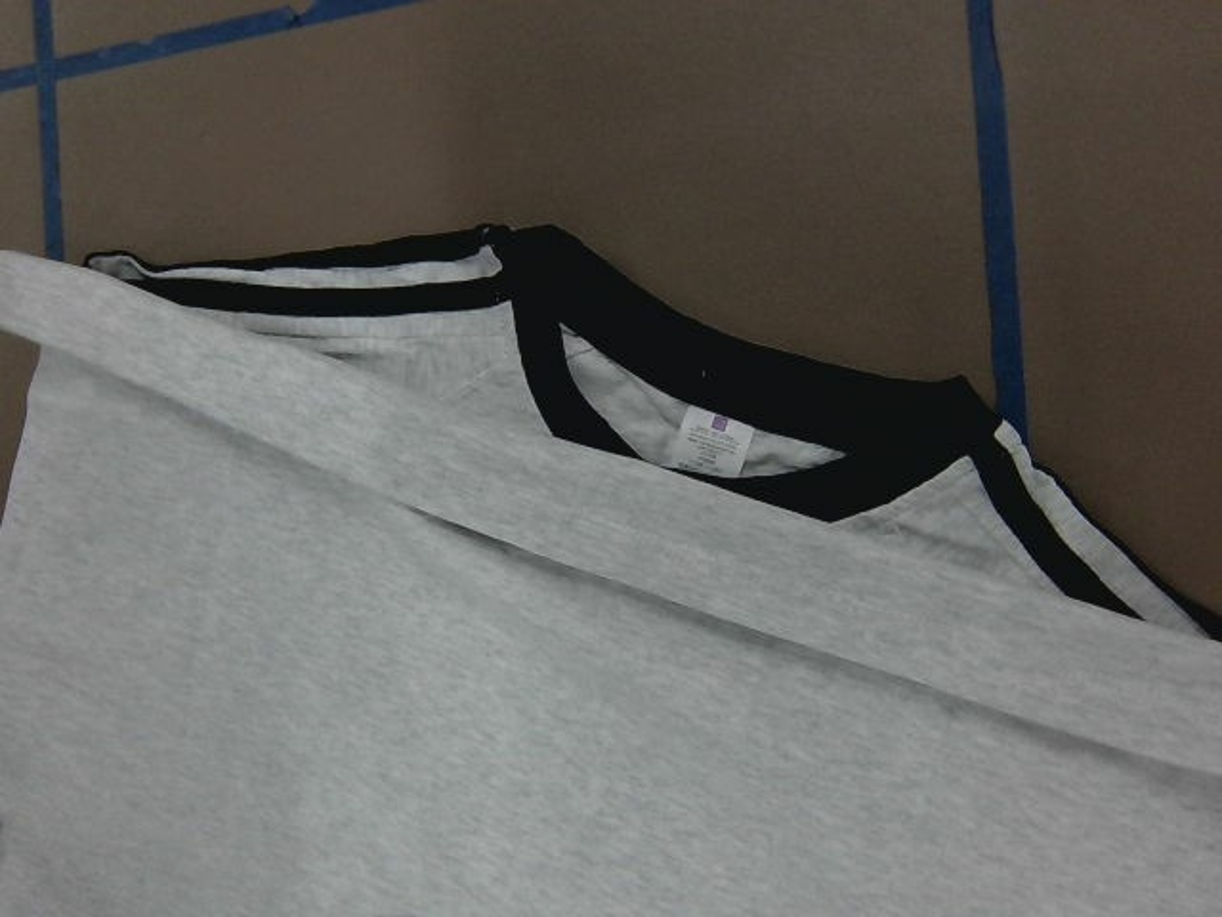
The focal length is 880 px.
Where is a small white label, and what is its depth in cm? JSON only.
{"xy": [711, 447], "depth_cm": 32.3}
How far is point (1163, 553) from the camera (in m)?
0.292
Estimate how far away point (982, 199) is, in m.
0.305
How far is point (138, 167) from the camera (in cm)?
37.7
